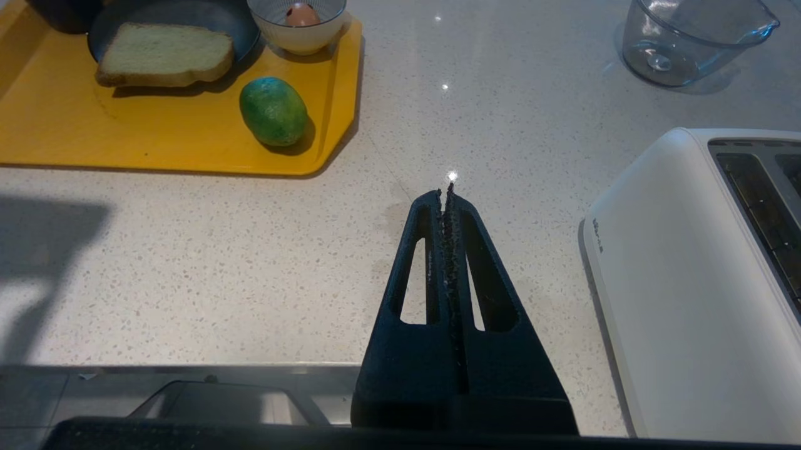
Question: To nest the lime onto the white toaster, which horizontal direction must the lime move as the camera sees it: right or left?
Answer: right

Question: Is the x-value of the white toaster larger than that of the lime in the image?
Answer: yes

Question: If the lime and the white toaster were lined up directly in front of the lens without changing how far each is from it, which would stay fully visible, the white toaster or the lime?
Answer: the white toaster

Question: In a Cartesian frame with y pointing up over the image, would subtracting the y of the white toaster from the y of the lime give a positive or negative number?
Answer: positive

